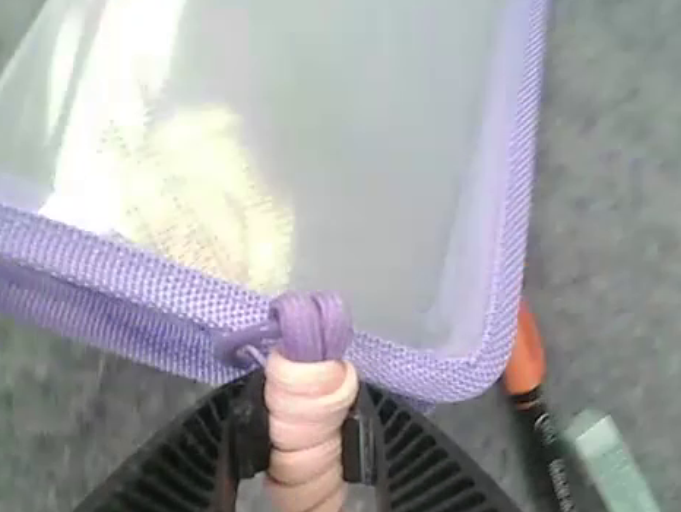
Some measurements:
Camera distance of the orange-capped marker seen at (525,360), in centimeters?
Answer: Close to 23.6 cm.
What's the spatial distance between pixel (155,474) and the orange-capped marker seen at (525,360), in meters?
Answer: Approximately 0.168 m.
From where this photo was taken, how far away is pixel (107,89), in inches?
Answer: Estimated at 8.5 in.
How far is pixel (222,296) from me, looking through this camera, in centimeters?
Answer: Roughly 14.0 cm from the viewpoint.
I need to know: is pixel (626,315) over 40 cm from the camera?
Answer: no
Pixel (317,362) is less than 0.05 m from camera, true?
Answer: no
